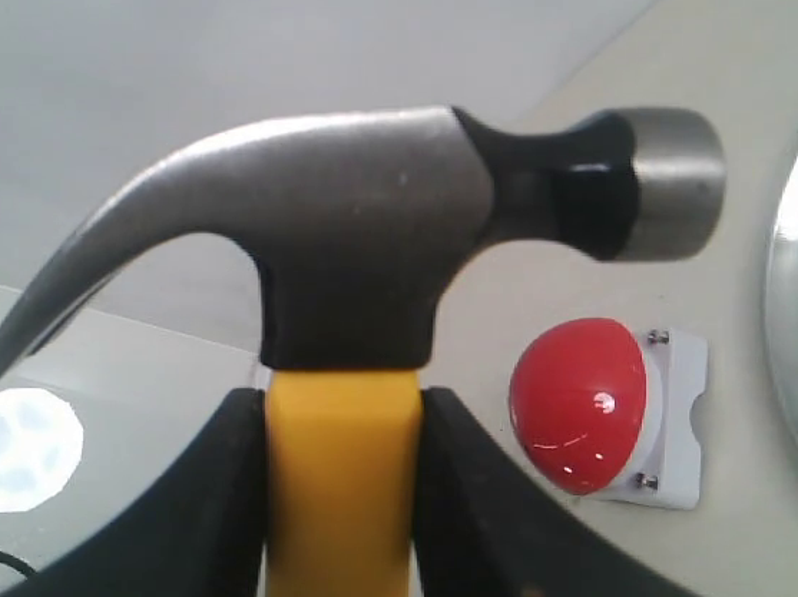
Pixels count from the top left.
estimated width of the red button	6.9 cm.
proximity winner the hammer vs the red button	The hammer.
